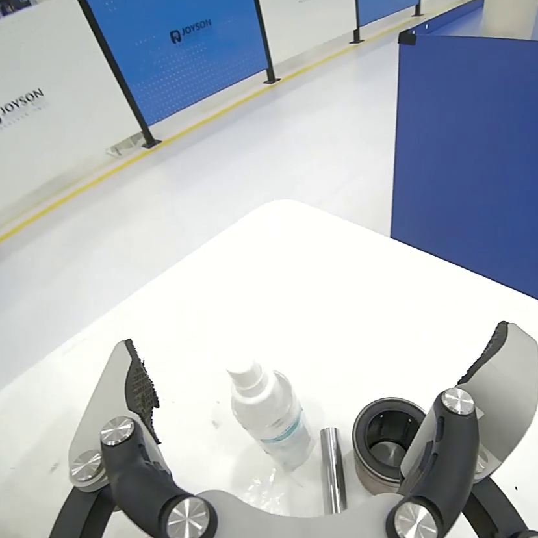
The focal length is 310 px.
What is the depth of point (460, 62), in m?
0.493
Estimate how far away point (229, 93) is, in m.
2.773
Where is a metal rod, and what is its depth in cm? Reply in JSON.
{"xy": [333, 472], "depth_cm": 24.7}
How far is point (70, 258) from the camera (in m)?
1.717
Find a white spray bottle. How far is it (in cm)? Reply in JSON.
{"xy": [269, 409], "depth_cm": 18.5}
